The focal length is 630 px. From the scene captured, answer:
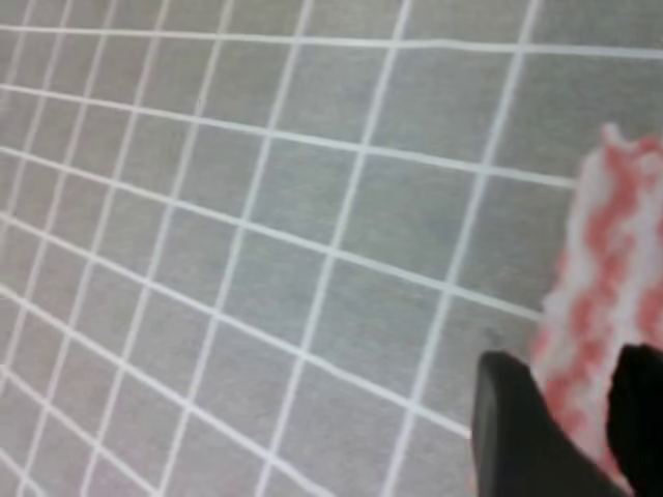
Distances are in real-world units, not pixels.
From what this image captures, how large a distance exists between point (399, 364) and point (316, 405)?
0.116 ft

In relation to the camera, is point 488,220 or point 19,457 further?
point 19,457

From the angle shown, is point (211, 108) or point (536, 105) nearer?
point (536, 105)

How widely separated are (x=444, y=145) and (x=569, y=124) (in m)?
0.04

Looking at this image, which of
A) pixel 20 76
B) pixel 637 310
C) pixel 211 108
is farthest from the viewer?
pixel 20 76

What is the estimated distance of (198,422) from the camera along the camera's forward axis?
24.9cm

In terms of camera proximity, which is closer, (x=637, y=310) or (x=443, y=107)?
(x=637, y=310)

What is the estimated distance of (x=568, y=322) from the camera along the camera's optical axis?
0.563 feet

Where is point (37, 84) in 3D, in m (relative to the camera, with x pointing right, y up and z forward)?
(-0.161, 0.104, 0.361)

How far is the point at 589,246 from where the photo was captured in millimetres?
171

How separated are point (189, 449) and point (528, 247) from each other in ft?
0.50

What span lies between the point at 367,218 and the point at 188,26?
0.455 feet

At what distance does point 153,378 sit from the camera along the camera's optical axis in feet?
0.88

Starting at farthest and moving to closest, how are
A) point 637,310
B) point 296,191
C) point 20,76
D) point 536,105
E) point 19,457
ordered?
point 20,76 → point 19,457 → point 296,191 → point 536,105 → point 637,310

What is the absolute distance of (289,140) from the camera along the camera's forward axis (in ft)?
0.79

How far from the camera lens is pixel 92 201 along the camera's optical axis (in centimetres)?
31.4

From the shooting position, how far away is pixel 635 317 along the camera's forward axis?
0.532ft

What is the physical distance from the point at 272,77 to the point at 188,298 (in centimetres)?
9.7

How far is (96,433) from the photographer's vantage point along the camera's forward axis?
286mm

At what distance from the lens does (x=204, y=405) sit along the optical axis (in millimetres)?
248

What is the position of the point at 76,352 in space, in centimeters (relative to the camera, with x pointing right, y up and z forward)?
(-11.7, -4.1, 30.5)

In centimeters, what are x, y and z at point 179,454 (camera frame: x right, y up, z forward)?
(-5.6, -7.5, 25.2)

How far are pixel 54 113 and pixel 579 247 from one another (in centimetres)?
28.7
